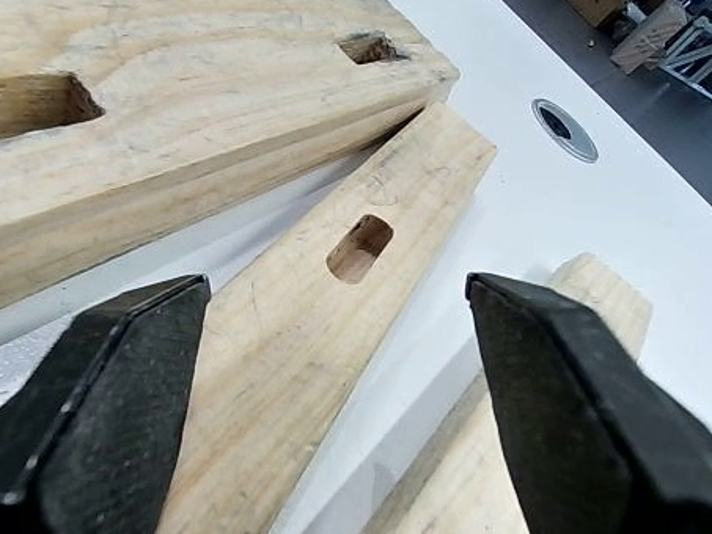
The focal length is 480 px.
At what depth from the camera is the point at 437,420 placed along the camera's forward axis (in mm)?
132

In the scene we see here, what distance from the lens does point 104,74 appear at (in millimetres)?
102

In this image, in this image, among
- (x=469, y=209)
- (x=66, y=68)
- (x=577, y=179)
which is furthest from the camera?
(x=577, y=179)

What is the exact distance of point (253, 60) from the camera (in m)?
0.135

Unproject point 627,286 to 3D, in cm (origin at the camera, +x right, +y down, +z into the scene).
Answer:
(11.2, 0.8, 20.1)

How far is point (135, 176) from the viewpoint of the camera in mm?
92

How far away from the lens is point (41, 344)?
96 mm

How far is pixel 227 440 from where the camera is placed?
0.089 metres

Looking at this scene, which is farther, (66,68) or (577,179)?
(577,179)

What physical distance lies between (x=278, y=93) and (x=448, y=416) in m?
0.099

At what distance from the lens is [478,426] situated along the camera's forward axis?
0.368ft

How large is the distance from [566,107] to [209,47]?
296 millimetres

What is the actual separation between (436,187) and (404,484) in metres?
0.094

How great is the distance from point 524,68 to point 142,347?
354mm

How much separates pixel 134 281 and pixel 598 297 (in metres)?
0.163

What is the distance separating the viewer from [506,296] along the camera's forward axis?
0.087m

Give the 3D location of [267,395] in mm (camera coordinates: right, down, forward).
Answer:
(-18, 26, 97)

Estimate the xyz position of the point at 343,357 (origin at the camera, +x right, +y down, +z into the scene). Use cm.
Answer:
(-0.3, 2.1, 11.0)

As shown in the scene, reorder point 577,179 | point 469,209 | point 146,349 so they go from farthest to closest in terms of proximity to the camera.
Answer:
point 577,179 → point 469,209 → point 146,349

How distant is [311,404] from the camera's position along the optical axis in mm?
100

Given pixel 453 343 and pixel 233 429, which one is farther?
pixel 453 343

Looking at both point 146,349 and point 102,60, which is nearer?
point 146,349
